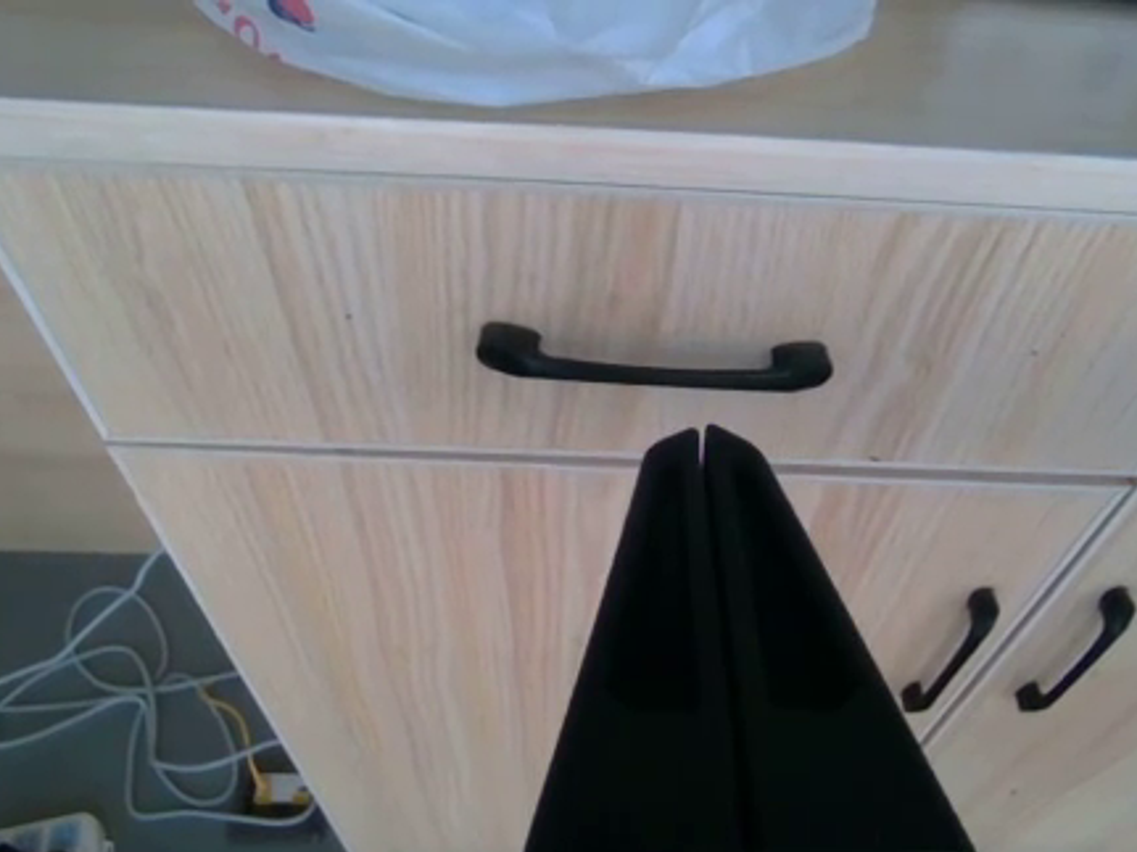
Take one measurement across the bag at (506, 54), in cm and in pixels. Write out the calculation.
Actual span ~ 15.9 cm
Edge pixels: (265, 54), (834, 54)
Span in pixels = 834 - 265 = 569 px
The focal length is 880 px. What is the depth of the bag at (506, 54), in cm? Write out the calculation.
Distance = focal length * actual span / span in pixels = 880 * 15.9 / 569 = 24.6 cm
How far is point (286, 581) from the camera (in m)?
0.390
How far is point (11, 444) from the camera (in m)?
1.031
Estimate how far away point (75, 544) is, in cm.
118.4
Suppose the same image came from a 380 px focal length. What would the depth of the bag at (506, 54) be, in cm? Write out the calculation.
Distance = focal length * actual span / span in pixels = 380 * 15.9 / 569 = 10.6 cm
